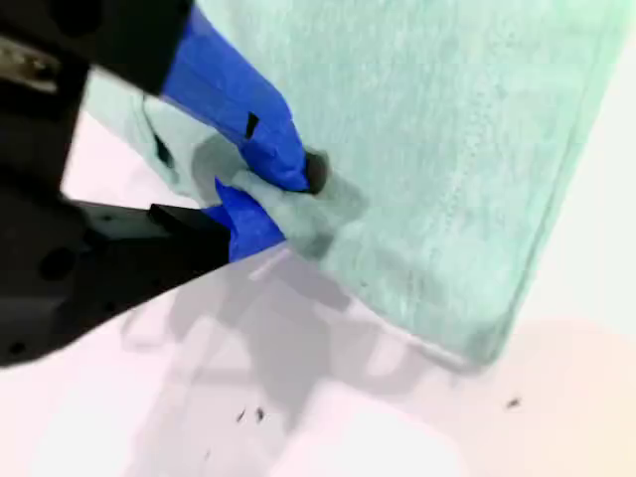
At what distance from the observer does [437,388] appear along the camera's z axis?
0.359 feet

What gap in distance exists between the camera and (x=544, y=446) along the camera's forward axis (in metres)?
0.097

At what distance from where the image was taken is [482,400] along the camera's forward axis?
0.104m

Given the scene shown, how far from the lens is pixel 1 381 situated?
0.589ft

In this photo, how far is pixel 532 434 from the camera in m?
0.098

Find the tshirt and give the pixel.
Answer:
[447, 150]
